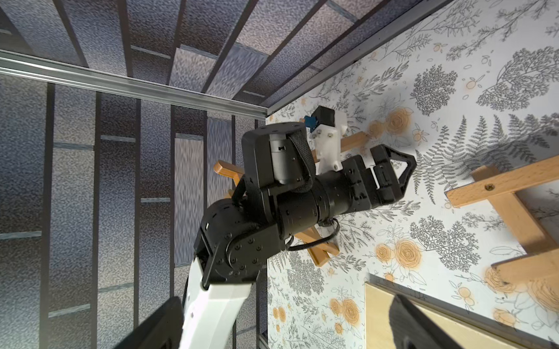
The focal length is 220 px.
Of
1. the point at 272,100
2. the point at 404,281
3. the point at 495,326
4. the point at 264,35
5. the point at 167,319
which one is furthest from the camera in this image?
the point at 272,100

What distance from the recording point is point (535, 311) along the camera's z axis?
218mm

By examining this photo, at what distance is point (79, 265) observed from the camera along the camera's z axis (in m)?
0.514

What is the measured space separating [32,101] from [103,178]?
0.640 feet

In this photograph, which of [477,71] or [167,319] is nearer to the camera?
[167,319]

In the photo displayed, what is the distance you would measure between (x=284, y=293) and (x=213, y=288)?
0.451 meters

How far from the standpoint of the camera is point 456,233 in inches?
11.01

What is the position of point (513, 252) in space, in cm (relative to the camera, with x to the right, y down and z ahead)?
(26.1, 8.1, 23.5)

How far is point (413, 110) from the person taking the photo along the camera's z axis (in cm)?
33.3

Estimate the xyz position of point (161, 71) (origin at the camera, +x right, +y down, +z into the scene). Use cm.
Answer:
(-29.3, -23.9, 56.4)

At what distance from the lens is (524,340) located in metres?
0.222

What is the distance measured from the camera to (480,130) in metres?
0.264

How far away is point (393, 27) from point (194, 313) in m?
0.483

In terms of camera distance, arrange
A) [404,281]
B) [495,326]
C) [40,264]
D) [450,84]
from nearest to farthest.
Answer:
[495,326] < [450,84] < [404,281] < [40,264]

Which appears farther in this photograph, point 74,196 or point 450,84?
point 74,196

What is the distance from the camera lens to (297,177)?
0.243 metres

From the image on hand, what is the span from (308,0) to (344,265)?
44.7 centimetres

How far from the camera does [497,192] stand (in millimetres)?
222

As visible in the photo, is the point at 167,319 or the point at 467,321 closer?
the point at 167,319

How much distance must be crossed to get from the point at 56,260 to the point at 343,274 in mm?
631

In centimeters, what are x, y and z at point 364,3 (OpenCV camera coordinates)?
(13.9, -26.0, 36.5)

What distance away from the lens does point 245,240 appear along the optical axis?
0.708 ft

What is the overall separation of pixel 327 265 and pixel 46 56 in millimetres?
741
